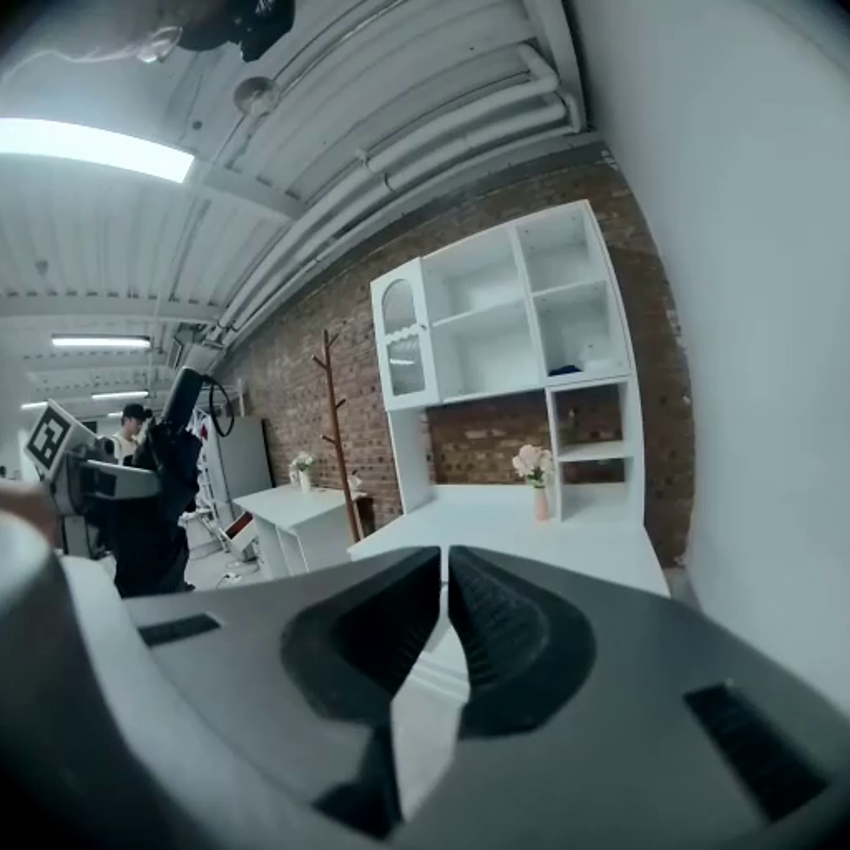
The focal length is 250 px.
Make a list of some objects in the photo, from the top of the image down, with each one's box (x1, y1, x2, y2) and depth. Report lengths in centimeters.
1. white hutch cabinet: [350, 203, 667, 594]; 80.3 cm
2. white desk: [234, 485, 352, 579]; 125.3 cm
3. white desk: [349, 485, 669, 596]; 102.3 cm
4. pink flower vase: [533, 486, 550, 521]; 90.5 cm

